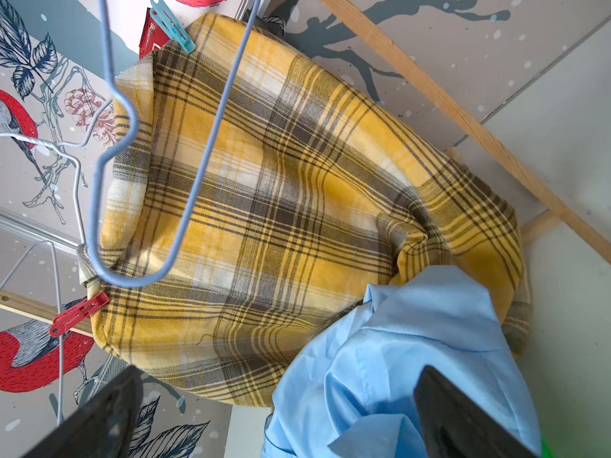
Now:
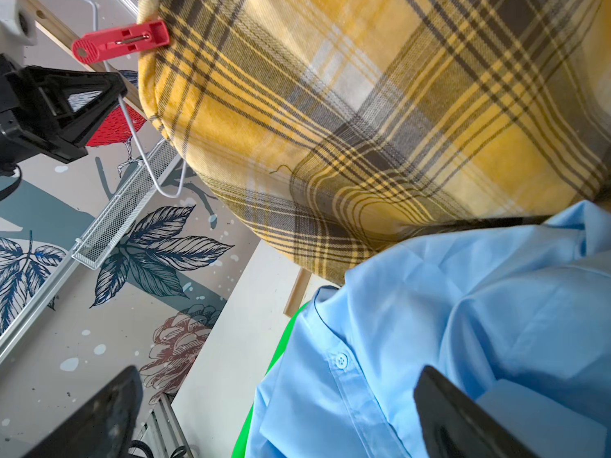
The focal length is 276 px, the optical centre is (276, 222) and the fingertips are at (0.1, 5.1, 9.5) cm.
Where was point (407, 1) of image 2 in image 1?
[232, 232]
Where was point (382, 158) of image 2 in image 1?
[260, 305]
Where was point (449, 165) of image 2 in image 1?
[299, 292]
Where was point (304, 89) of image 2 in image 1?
[196, 289]
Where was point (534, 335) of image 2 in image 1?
[367, 378]
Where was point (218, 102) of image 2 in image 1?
[146, 318]
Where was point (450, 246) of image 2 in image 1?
[325, 340]
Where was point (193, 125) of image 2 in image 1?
[133, 339]
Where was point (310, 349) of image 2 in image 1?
out of view
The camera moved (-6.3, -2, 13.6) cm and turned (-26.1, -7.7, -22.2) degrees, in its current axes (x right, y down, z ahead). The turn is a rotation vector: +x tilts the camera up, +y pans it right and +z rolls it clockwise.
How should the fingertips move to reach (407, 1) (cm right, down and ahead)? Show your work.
Same point in image 1: (232, 232)
Lens distortion: small
With the camera's turn undone = (232, 232) rotated by (26.1, 7.7, 22.2) degrees = (292, 91)
Shift in x = 292 - 407 = -115 px
Pixels from centre = 292 - 276 = 16 px
Depth = (focal length * move right - pixels from centre * move ahead) / shift = (276 * (-6.3) - 16 * 13.6) / (-115) = (-1738.8 - 217.6) / (-115) = -1956.4 / (-115) = 17.0 cm
Right of the camera ≈ 8.1 cm
Down from the camera ≈ -12.7 cm
From the fingertips = (right, down, depth) - fingertips = (8.1, -12.7, 17.0) - (0.1, 5.1, 9.5) = (8.0, -17.8, 7.5) cm
Between the fingers? no
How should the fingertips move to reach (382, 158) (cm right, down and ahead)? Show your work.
Same point in image 1: (260, 305)
Lens distortion: small
With the camera's turn undone = (260, 305) rotated by (26.1, 7.7, 22.2) degrees = (292, 175)
Shift in x = 292 - 382 = -90 px
Pixels from centre = 292 - 276 = 16 px
Depth = (focal length * move right - pixels from centre * move ahead) / shift = (276 * (-6.3) - 16 * 13.6) / (-90) = (-1738.8 - 217.6) / (-90) = -1956.4 / (-90) = 21.7 cm
Right of the camera ≈ 8.3 cm
Down from the camera ≈ -4.7 cm
From the fingertips = (right, down, depth) - fingertips = (8.3, -4.7, 21.7) - (0.1, 5.1, 9.5) = (8.2, -9.8, 12.2) cm
Between the fingers? no
